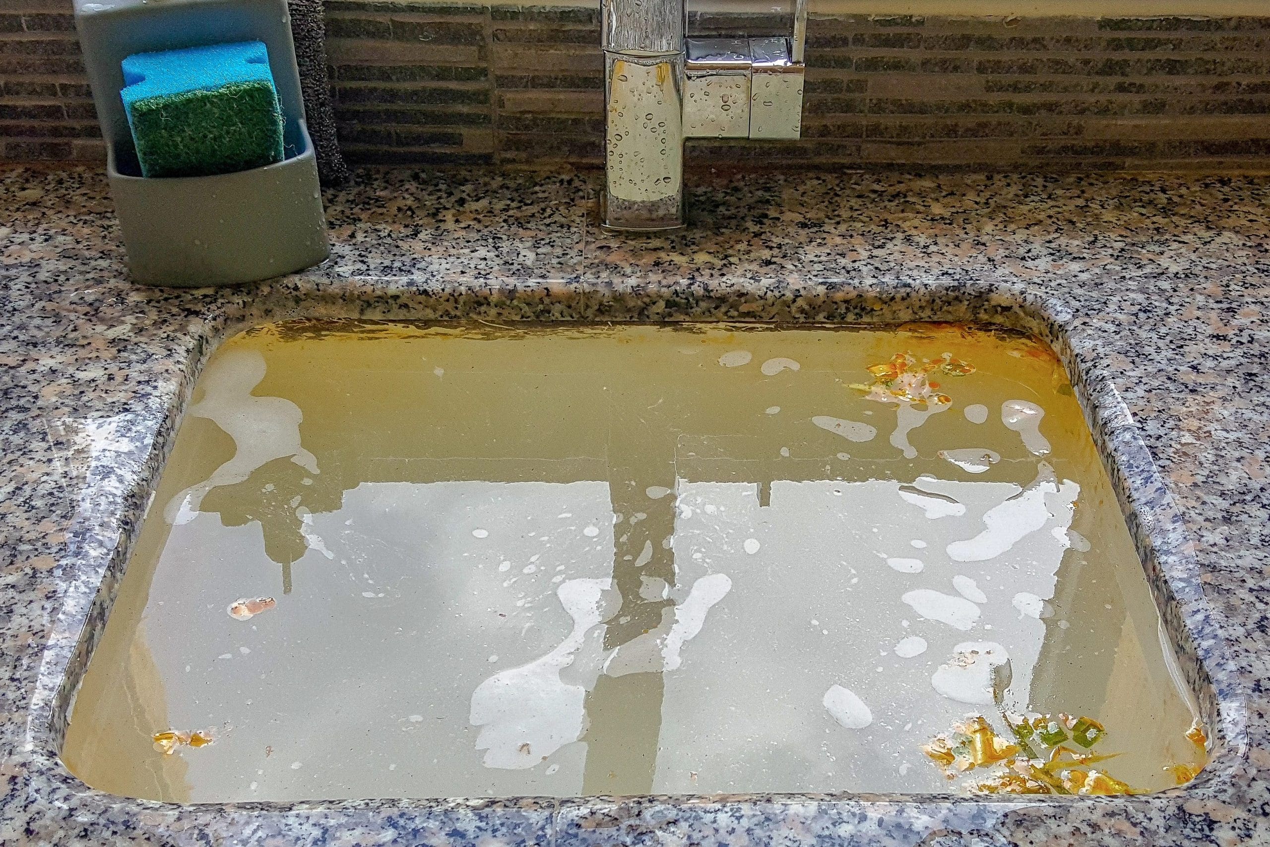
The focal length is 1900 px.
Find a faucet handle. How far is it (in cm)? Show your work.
Position in the image: (775, 90)
Endpoints: (771, 38), (778, 139)
Size in pixels = √((778 − 771)² + (139 − 38)²) = 101 px
Real size ≈ 5.3 cm
Depth = focal length × real size ÷ size in pixels = 1900 × 5.3 ÷ 101 = 99.7 cm
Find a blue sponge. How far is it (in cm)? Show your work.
Position in the image: (203, 109)
Endpoints: (123, 107), (281, 112)
Size in pixels = √((281 − 123)² + (112 − 107)²) = 158 px
Real size ≈ 7.8 cm
Depth = focal length × real size ÷ size in pixels = 1900 × 7.8 ÷ 158 = 93.8 cm
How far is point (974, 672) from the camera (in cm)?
82.3
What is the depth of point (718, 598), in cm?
85.4
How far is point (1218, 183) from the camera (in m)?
1.141
